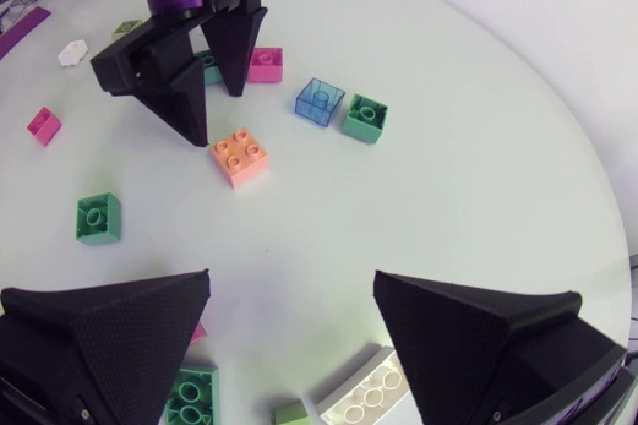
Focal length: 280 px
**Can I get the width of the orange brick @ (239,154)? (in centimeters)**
3cm.

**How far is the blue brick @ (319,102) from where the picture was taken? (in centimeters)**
22cm.

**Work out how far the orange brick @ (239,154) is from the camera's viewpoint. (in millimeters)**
191mm.

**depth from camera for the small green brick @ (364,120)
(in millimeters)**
215mm.

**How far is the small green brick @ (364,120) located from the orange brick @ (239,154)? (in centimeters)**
10cm.

